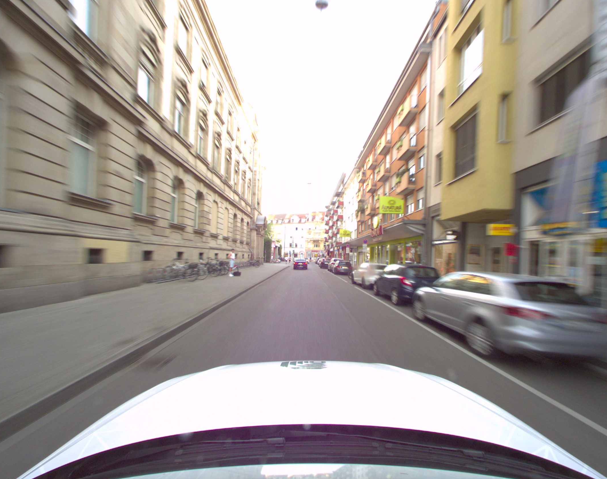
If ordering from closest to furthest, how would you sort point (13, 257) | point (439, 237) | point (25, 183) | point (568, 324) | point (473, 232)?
point (568, 324), point (13, 257), point (25, 183), point (473, 232), point (439, 237)

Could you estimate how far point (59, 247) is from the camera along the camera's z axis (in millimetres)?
7041

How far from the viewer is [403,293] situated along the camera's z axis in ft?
30.3

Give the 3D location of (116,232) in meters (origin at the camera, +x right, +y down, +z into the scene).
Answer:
(-6.67, -0.23, 9.83)

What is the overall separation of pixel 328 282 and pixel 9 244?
14.1m

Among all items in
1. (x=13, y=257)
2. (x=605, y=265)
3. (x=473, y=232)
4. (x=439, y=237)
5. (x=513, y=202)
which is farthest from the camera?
(x=439, y=237)

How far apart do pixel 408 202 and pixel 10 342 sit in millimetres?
22291

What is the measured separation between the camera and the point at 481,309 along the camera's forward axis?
469 centimetres

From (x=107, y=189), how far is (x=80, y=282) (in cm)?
354

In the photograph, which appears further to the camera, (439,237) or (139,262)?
(439,237)

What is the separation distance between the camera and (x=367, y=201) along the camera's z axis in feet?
121

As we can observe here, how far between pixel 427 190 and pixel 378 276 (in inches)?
361

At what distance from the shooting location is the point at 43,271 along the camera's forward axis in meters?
6.56

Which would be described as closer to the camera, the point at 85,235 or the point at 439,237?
the point at 85,235

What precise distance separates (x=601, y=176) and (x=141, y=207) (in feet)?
54.2

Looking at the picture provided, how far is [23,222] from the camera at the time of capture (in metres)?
6.27

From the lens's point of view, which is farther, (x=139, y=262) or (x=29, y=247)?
(x=139, y=262)

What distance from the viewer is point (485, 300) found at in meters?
4.70

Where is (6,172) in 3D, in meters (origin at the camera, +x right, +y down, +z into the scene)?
(-6.83, -1.50, 6.38)

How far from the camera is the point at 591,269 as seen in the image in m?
7.90

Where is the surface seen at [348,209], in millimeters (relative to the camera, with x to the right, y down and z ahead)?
(8622, -5635, 54178)

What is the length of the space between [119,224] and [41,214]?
3314mm

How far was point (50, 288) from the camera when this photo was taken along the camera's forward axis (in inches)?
267
